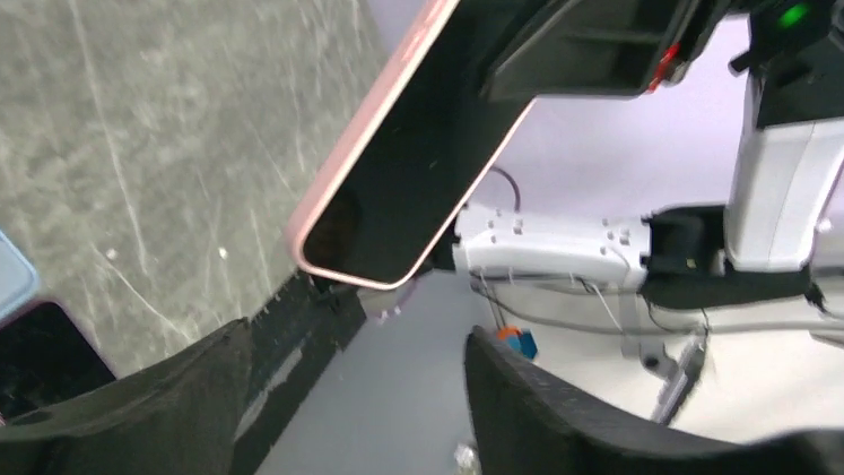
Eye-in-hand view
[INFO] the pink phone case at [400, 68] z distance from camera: 15.6 centimeters
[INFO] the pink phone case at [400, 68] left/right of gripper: right
